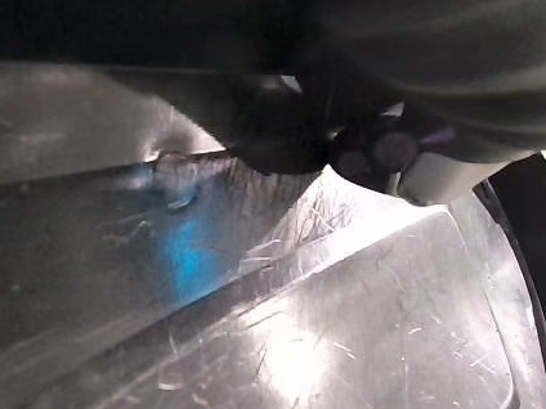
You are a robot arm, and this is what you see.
So how far away from us is the spot at (268, 171) in this picture? Use a full sentence.
As far as I can tell, the spot at (268, 171) is 10.1cm from the camera.
How much further away from here is the spot at (343, 328) than the spot at (169, 335)? Use a full sentence.
The spot at (343, 328) is more remote from the camera than the spot at (169, 335) by 3.2cm.
Range to the spot at (164, 193)? Tell me briefly.
The spot at (164, 193) lies at roughly 7.6cm from the camera.
